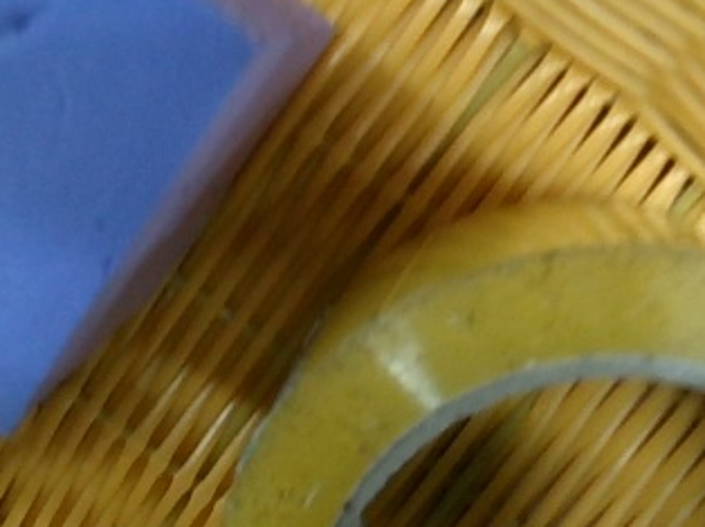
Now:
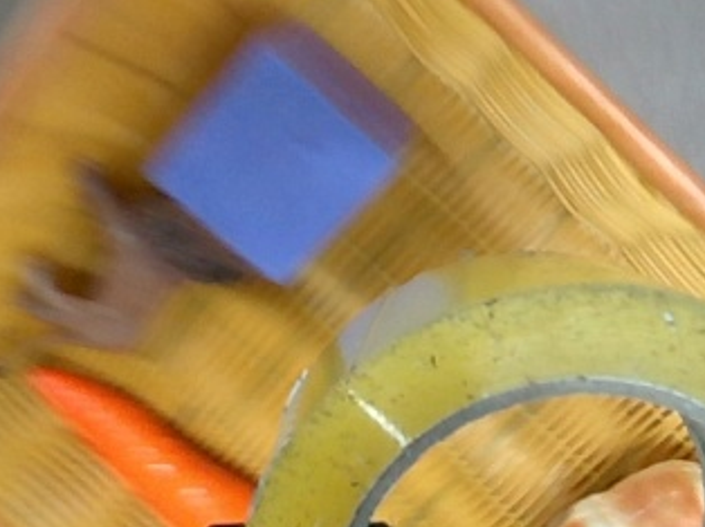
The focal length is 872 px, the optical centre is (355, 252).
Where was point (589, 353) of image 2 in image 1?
moved
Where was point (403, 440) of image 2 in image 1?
moved
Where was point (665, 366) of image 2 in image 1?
moved
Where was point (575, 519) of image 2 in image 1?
out of view
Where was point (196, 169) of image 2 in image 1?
out of view
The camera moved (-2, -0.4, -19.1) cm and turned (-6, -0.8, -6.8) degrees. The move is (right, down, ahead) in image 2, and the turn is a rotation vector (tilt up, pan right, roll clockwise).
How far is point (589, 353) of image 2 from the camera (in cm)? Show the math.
Match in image 1: it moved, so can't triangulate
Estimated depth ≈ 13.1 cm
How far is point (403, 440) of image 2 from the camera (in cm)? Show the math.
Match in image 1: it moved, so can't triangulate
Estimated depth ≈ 13.4 cm
